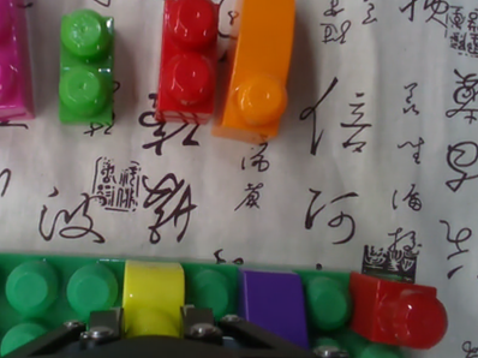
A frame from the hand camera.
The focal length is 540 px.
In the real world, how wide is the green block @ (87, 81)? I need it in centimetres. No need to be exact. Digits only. 3
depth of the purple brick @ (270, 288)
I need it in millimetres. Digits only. 283
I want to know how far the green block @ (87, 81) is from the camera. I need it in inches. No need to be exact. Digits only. 12
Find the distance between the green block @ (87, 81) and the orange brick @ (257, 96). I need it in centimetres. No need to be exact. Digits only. 9
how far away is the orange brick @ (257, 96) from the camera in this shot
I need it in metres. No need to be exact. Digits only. 0.28
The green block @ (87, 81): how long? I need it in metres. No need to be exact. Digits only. 0.06
